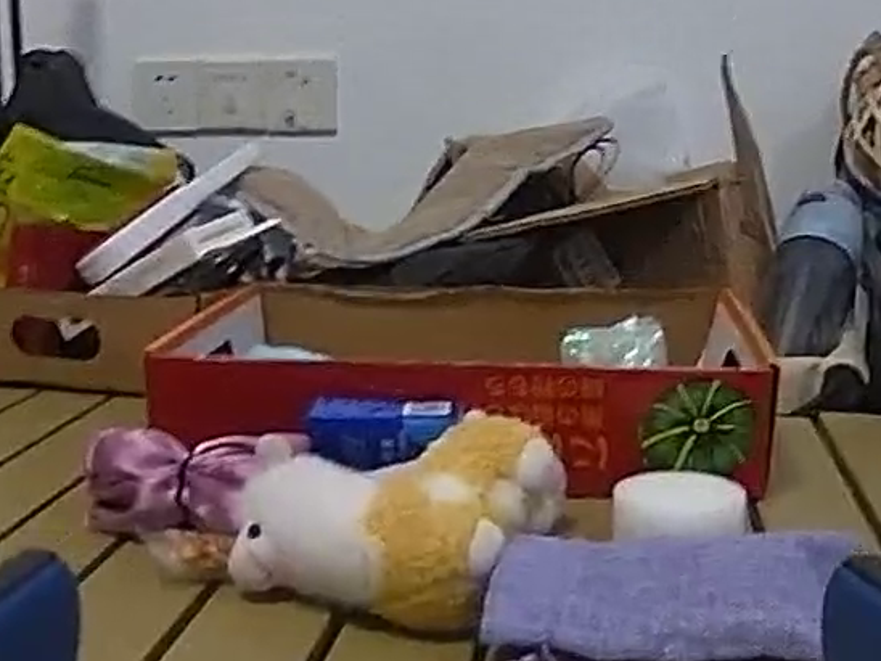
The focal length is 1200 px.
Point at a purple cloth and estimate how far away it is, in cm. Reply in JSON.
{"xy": [661, 597], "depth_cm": 40.8}
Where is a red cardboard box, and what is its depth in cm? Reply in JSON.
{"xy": [460, 375], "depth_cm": 58.6}
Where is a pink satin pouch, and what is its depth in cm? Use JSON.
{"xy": [179, 480], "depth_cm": 52.9}
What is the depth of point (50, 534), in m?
0.534
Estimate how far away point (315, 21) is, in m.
1.349
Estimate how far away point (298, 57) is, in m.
1.358
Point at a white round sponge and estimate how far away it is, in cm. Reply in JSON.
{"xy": [680, 504], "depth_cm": 49.9}
